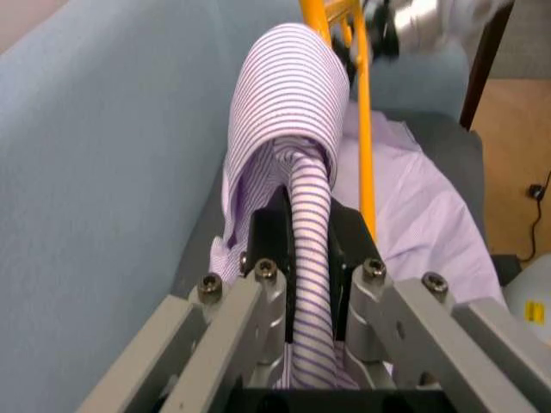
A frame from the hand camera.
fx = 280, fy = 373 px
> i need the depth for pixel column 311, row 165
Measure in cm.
12.6
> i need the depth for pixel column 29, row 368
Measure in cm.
37.8
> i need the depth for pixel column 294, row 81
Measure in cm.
13.0
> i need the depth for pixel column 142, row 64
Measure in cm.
51.6
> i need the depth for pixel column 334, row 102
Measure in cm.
13.7
